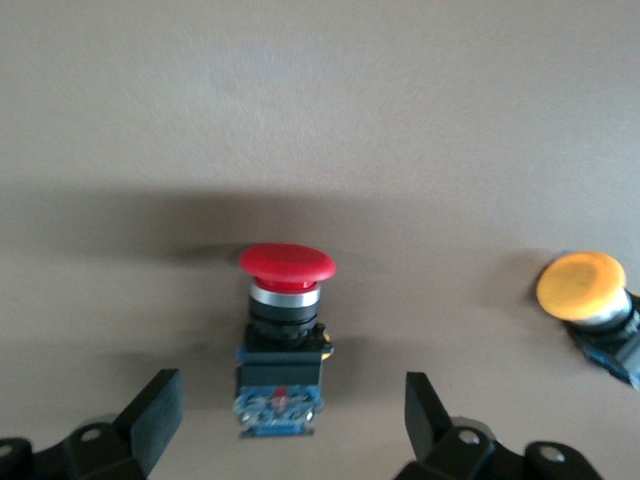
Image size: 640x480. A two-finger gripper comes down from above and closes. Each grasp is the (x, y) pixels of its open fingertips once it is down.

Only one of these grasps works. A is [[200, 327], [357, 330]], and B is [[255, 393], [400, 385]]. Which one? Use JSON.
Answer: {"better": "A", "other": "finger_hits_object"}

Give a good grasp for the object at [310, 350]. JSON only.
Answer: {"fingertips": [[211, 332], [347, 332]]}

